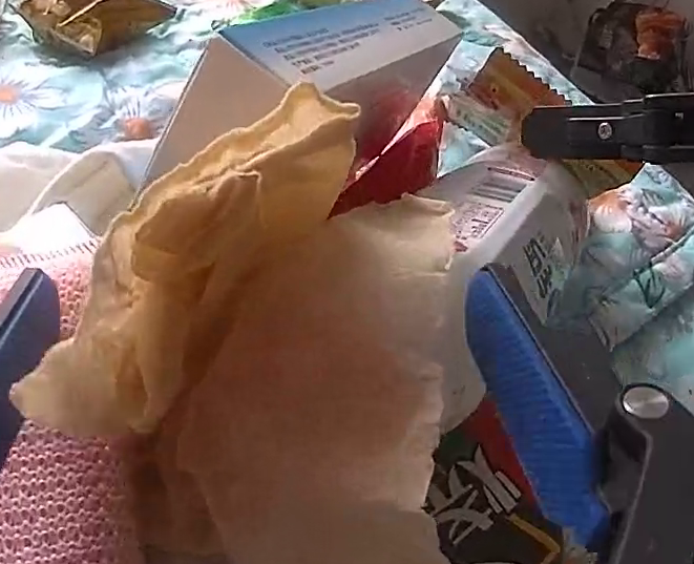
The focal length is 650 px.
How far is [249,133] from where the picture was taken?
4.01 inches

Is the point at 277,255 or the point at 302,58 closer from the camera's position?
the point at 277,255

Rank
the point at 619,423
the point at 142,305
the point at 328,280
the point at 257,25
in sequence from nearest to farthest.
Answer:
the point at 619,423 < the point at 142,305 < the point at 328,280 < the point at 257,25

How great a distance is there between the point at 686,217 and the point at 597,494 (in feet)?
1.068

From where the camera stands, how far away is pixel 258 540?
0.110 metres

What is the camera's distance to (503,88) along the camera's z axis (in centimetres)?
25.0

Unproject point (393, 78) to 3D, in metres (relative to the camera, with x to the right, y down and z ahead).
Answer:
(0.015, -0.065, 0.199)

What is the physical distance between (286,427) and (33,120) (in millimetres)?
232

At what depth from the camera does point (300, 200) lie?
4.61 inches

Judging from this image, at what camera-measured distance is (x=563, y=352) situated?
9.5 cm

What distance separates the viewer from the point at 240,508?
112 millimetres

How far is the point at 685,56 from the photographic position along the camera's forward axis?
1380 millimetres

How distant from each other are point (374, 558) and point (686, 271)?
0.948 feet

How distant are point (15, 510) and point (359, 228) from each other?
90mm

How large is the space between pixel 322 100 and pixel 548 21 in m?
1.652

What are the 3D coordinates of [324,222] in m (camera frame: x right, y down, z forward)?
(-0.004, -0.012, 0.131)

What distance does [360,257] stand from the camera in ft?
0.415

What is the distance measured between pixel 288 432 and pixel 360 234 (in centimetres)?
4.3

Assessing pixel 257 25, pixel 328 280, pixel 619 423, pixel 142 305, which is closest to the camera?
pixel 619 423

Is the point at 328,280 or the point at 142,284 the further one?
the point at 328,280

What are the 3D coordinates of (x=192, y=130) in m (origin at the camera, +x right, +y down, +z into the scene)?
(-0.040, -0.039, 0.162)

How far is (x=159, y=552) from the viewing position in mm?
136

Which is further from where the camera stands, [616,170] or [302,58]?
[616,170]
